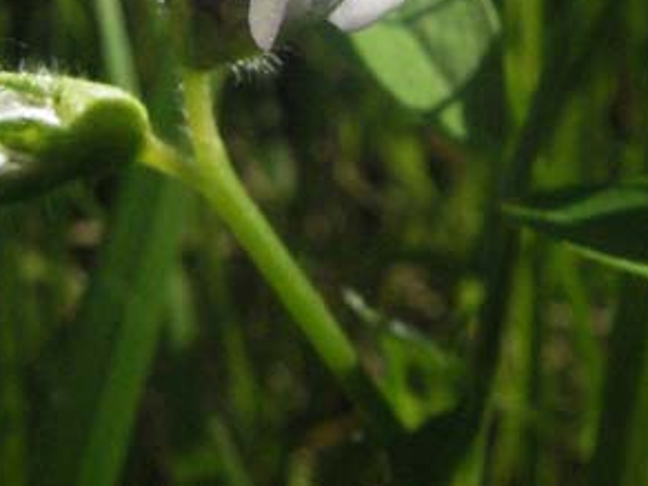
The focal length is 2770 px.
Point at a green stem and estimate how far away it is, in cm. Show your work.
Location: (267, 249)
Endpoints: (183, 81), (391, 436)
Size in pixels = √((391 - 183)² + (436 - 81)²) = 411 px
True size ≈ 1.6 cm
Depth = focal length × true size / size in pixels = 2770 × 1.6 / 411 = 10.8 cm
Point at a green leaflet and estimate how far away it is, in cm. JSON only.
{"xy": [440, 34], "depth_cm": 12.8}
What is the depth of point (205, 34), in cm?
10.5
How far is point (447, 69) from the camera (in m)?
0.13
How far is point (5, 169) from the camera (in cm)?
10.2
